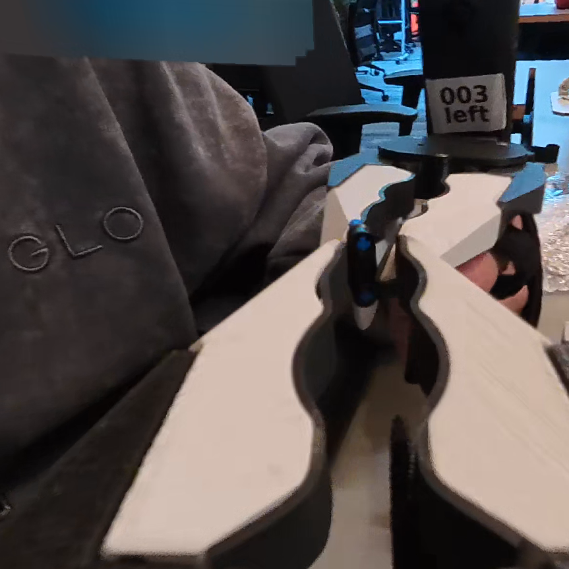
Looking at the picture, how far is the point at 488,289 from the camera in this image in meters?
0.237

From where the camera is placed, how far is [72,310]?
32.8cm

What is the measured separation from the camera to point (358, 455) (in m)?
0.299

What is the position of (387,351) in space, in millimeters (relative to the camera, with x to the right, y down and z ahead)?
(77, 50, 380)

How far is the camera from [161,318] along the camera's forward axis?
367 mm

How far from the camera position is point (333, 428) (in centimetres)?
31.2

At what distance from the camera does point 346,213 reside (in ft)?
0.585

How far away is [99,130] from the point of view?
339mm

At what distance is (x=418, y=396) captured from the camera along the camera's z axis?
1.098 ft

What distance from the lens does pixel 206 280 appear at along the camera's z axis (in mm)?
459

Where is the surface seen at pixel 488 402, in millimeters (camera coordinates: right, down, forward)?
(32, 19, 78)

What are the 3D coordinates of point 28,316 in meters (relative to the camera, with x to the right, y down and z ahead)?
(-0.131, 0.018, 0.310)
